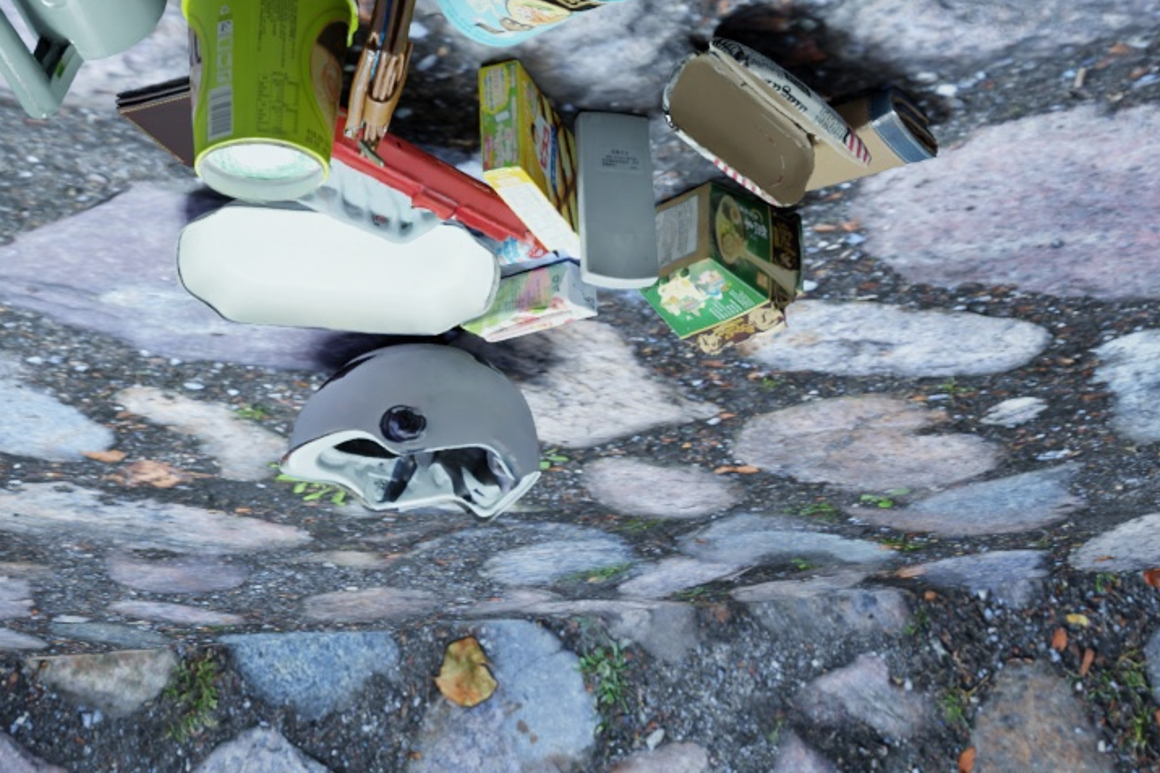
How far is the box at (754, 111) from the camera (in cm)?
104.4
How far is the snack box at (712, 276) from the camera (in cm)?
124.7
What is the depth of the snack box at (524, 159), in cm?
107.4
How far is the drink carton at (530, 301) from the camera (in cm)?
138.0
